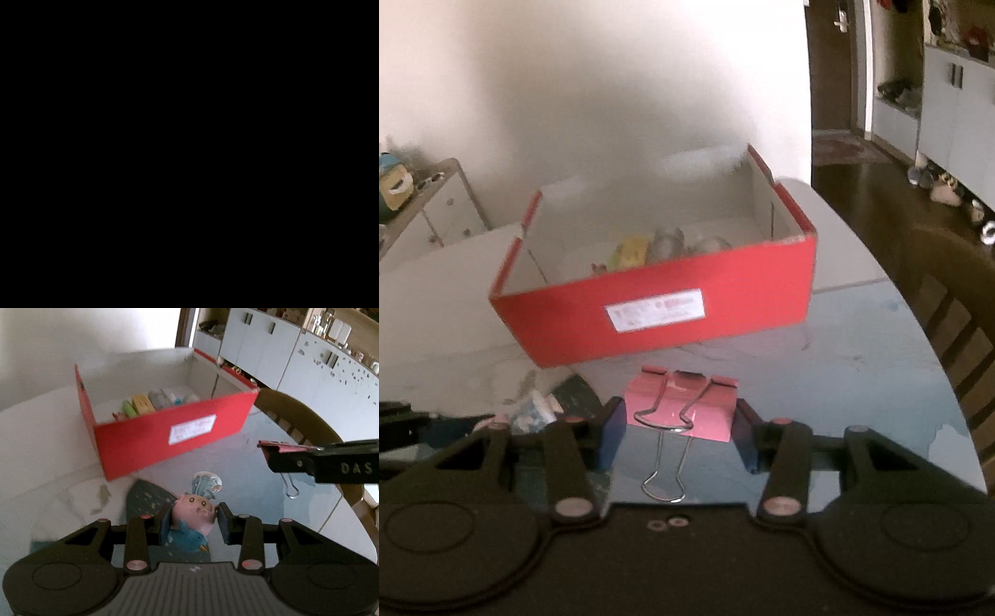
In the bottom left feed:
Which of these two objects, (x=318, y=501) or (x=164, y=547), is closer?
(x=164, y=547)

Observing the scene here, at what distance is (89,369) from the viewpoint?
31.6cm

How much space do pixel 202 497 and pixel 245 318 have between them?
248.3 centimetres

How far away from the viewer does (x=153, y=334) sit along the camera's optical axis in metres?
1.038

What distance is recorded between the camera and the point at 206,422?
0.301 metres

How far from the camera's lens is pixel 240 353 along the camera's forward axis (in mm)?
2122

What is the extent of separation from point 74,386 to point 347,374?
1.945 metres

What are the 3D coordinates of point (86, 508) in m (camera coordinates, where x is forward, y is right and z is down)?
(0.242, -0.144, 0.065)

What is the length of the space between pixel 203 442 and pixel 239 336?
231.3 centimetres

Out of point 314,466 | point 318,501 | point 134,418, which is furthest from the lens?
point 318,501

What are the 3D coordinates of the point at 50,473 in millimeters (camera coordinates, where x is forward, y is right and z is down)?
(263, -228, 19)

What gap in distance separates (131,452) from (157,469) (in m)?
0.064

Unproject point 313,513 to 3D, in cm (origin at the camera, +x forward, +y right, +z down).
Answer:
(29.3, 22.3, 9.4)

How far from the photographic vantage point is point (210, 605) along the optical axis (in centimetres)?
4.2

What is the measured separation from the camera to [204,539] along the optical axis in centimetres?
13.6

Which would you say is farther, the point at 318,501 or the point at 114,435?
the point at 318,501

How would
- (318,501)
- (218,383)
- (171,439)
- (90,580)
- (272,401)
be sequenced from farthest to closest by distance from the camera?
(272,401), (218,383), (318,501), (171,439), (90,580)

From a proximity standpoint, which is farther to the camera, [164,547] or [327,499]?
[327,499]

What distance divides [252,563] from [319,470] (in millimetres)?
84

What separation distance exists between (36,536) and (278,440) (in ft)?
1.609

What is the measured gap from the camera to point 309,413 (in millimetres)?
484

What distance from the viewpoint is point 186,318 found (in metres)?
2.472

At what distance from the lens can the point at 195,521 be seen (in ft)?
0.438
